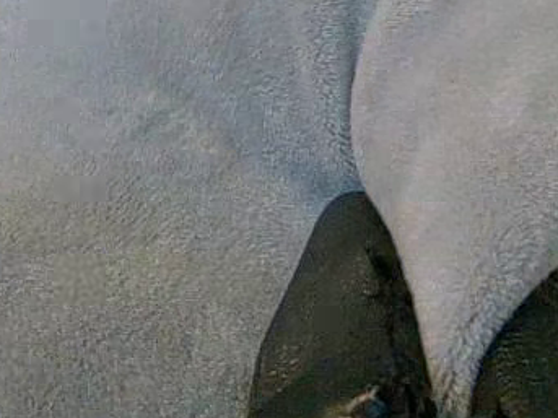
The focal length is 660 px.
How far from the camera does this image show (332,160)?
95 millimetres

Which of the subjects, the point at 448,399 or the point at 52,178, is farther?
the point at 52,178

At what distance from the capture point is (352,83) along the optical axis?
94 mm

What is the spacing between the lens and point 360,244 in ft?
0.234

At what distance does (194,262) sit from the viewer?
0.093m

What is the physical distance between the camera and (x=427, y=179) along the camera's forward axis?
7.5cm

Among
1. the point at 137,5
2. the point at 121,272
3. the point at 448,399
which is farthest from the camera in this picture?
the point at 137,5

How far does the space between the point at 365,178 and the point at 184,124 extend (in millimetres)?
33

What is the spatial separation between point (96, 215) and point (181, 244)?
0.042ft

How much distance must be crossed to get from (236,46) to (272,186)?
24mm

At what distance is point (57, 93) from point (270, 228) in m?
0.043

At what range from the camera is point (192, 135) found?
10.5 centimetres

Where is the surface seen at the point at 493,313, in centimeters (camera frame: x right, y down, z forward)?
(2.1, 1.0, 6.3)

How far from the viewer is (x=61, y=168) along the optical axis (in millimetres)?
101

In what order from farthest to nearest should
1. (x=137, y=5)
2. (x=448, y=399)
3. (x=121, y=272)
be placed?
(x=137, y=5) → (x=121, y=272) → (x=448, y=399)

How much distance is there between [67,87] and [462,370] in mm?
79

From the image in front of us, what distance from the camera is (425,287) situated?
6.7 cm

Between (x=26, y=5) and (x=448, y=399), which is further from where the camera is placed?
(x=26, y=5)

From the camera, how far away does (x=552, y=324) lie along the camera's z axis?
0.062 m

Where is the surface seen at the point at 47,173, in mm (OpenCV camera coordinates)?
(-33, -5, 101)

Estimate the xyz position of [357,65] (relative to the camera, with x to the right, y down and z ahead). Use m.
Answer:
(0.011, -0.021, 0.093)

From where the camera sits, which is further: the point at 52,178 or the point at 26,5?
the point at 26,5
